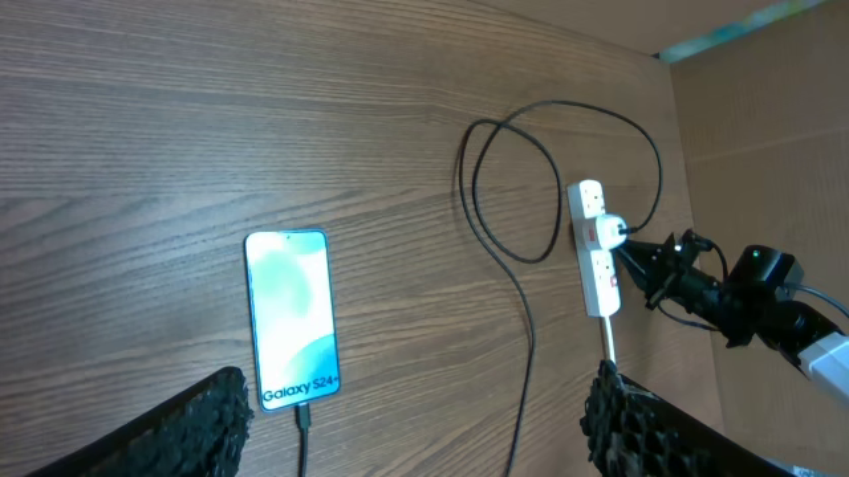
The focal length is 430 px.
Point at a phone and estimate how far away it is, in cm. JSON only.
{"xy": [287, 259], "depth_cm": 39.8}
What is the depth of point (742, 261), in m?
0.596
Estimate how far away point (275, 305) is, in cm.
38.8
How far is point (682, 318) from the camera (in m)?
0.828
